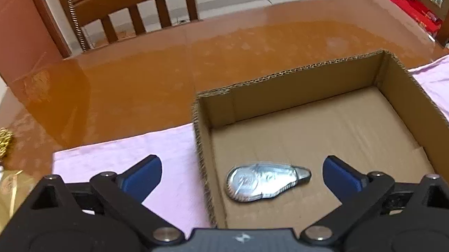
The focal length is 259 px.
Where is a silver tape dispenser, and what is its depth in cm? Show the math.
Location: (267, 181)
Opposite edges: (225, 187), (311, 173)
Apparent span = √((311 - 225)² + (187 - 173)²) = 87 px
Physical span ≈ 8.8 cm
Depth = focal length × physical span / apparent span = 259 × 8.8 / 87 = 26.2 cm
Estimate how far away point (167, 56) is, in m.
0.435
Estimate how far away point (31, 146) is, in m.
0.322
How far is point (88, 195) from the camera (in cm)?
7.7
